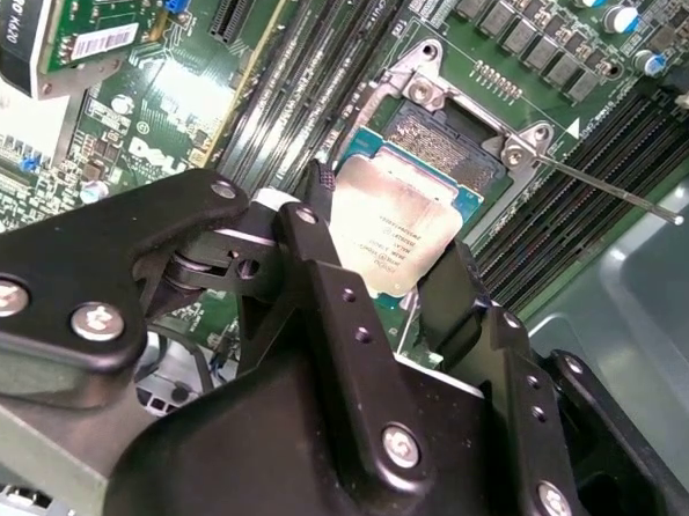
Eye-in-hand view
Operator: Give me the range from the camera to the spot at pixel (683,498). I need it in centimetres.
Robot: 8.7cm.
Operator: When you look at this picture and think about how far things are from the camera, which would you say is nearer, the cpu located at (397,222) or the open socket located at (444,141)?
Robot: The cpu.
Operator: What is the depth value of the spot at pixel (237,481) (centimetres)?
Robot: 5.6cm.
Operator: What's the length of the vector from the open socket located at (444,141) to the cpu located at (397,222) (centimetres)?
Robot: 5.5cm.
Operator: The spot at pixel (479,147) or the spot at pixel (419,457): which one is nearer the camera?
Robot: The spot at pixel (419,457).
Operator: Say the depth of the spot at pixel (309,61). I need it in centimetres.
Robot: 17.3cm.
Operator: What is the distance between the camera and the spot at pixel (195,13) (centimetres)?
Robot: 16.9cm.
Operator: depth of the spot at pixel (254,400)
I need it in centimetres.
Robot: 6.7cm.
